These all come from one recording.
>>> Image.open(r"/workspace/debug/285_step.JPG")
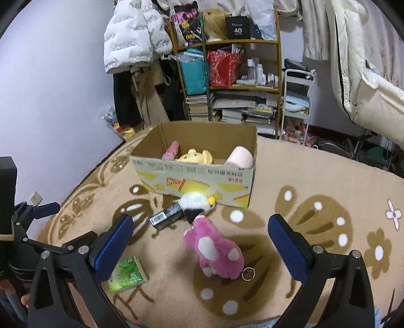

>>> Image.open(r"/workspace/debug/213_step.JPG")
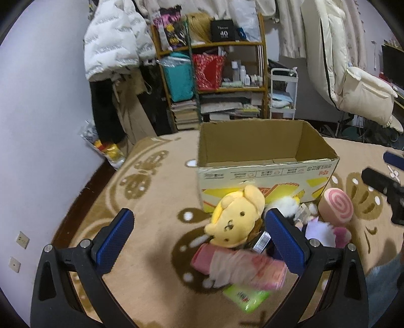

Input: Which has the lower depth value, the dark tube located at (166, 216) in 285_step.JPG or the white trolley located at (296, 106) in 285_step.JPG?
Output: dark tube
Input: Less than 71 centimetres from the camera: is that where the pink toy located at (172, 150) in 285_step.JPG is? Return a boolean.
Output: True
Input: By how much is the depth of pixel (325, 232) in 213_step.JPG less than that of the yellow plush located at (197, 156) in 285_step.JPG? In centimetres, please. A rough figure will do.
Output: 25
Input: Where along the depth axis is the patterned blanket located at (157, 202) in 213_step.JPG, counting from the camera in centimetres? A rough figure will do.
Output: 32
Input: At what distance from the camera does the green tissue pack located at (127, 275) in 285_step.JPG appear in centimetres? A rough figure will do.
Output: 21
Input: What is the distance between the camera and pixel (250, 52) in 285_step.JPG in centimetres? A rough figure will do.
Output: 97
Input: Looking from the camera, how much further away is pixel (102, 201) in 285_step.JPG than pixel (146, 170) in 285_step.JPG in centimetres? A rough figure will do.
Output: 6
